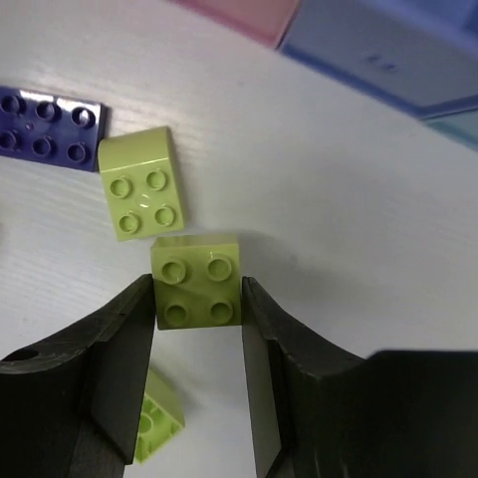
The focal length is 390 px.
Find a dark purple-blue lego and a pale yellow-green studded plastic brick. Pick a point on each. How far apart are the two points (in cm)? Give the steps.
Dark purple-blue lego: at (28, 124), depth ≈ 17.6 cm
Pale yellow-green studded plastic brick: at (136, 161), depth ≈ 16.7 cm
Offset in the image plane ≈ 5.5 cm
Depth offset = 17.6 - 16.7 = 0.9 cm
Straight-line distance = sqrt(offset in the image plane^2 + depth offset^2) = sqrt(5.5^2 + 0.9^2) = 5.6 cm
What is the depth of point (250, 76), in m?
0.178
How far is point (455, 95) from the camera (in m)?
0.142
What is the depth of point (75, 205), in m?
0.191
